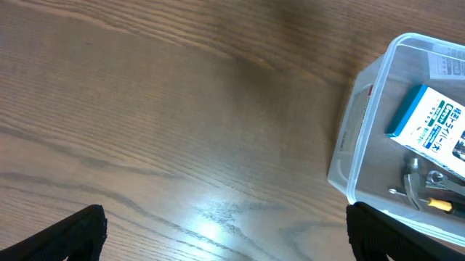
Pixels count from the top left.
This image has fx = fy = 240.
Is the screwdriver @ (449,209) still farther away than 10 cm along the line the tool tip is pointing? yes
Which way is the container @ (422,60) from the hand, and how far along each of the hand's axes? The container @ (422,60) is 21.7 cm to the right, 2.7 cm up and 20.8 cm forward.
For the screwdriver @ (449,209), what's the left/right correction for the gripper? About 28.4 cm to the right, I think.
